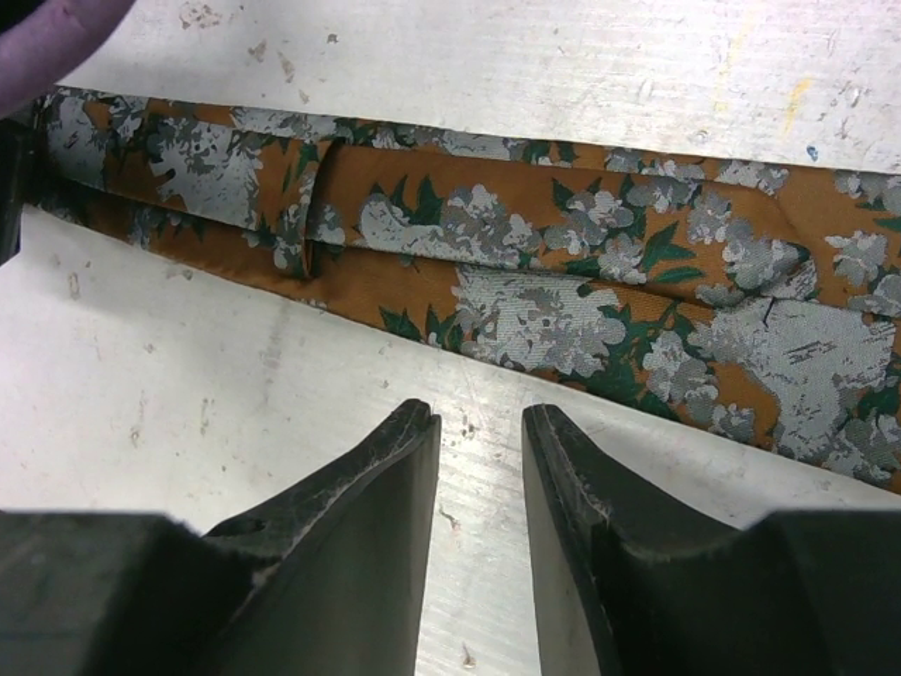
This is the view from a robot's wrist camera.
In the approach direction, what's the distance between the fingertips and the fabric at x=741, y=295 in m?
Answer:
around 0.029 m
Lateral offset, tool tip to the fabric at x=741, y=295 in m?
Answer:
0.069 m to the right
